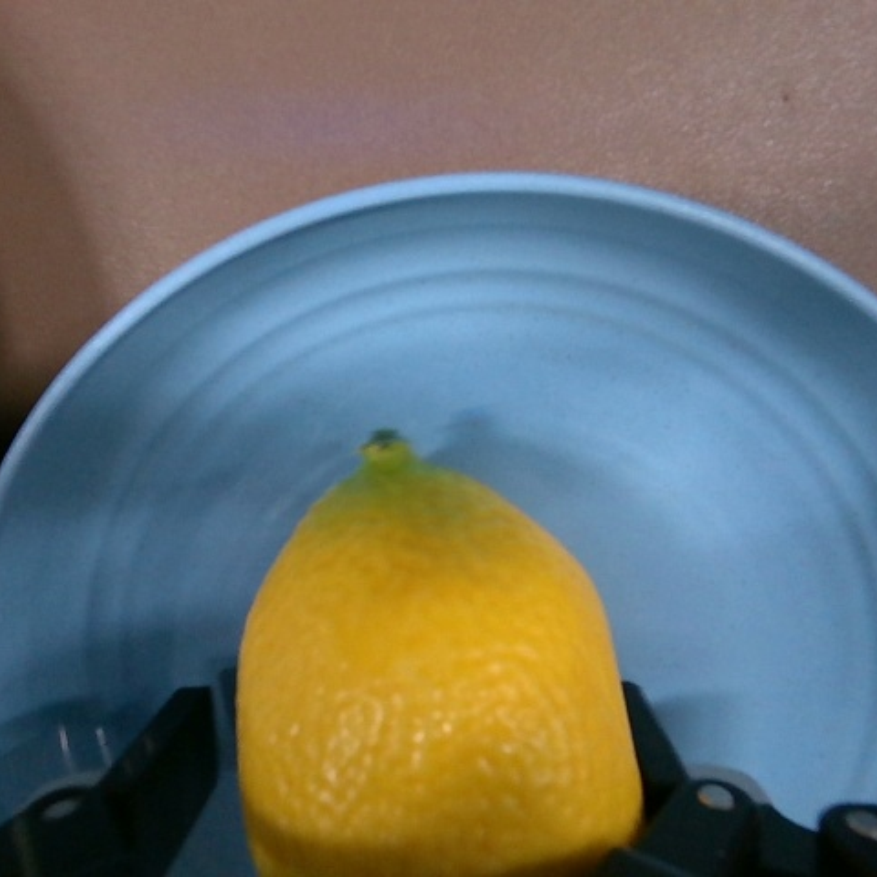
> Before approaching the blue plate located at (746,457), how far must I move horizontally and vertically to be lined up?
6.2 centimetres right and 6.1 centimetres up.
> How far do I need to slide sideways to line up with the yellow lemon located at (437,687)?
From here, 0.8 centimetres right.
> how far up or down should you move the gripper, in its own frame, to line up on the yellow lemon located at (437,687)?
Jog 3.9 centimetres up.
